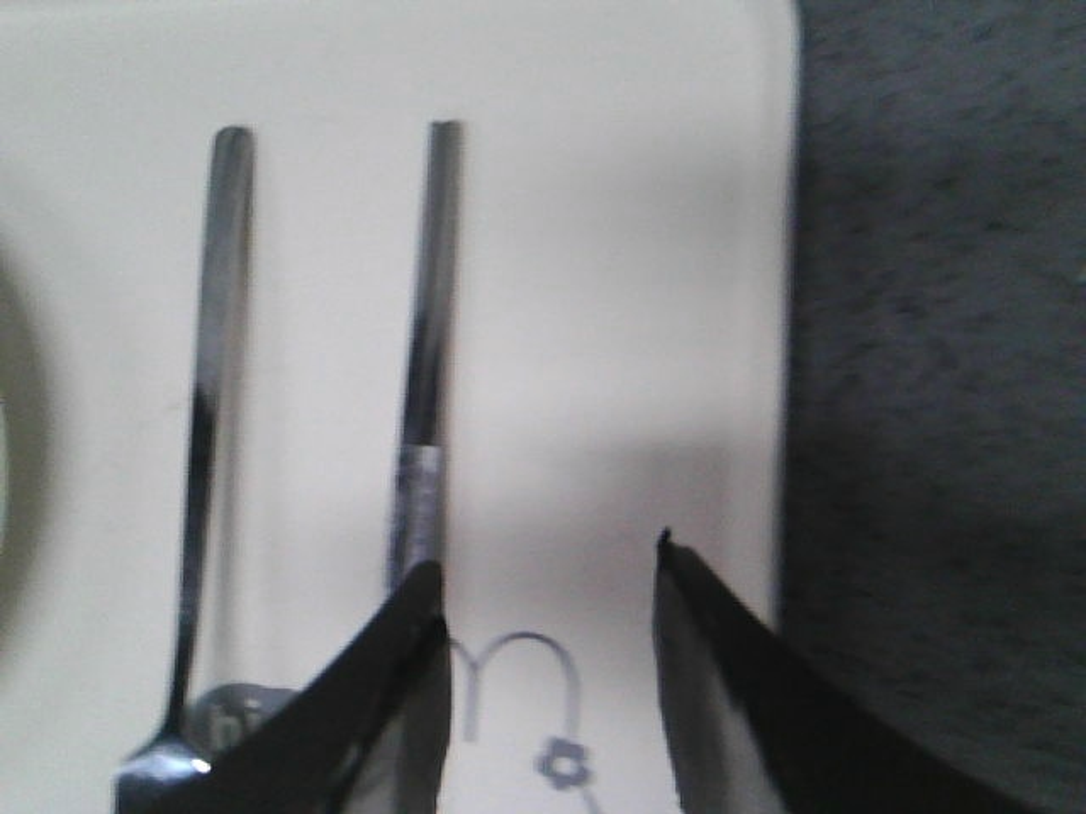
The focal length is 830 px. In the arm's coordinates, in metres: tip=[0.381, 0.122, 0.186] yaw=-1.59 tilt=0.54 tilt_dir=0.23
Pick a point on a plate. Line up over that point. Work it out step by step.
Plate: pixel (620, 331)
Going straight down, the gripper lands at: (603, 581)
Error right in the picture ≈ 0.006 m
Error up in the picture ≈ 0.055 m
Picture right, in the arm's axes = (cos(yaw), sin(yaw)) = (cos(-1.59), sin(-1.59)) = (-0.019, -1.000)
Picture up, in the arm's axes = (-sin(yaw), cos(yaw)) = (1.000, -0.019)
Move = error right × picture right + error up × picture up = 0.006 × (-0.019, -1.000) + 0.055 × (1.000, -0.019) = (0.055, -0.007) m
Goal = tip + move = (0.381, 0.122) + (0.055, -0.007) = (0.436, 0.115) m
Distance to move = √(0.055² + (-0.007)²) = 0.055 m
Lined up to begin with (within 0.02 m)? 0.055 ≥ 0.02, so no
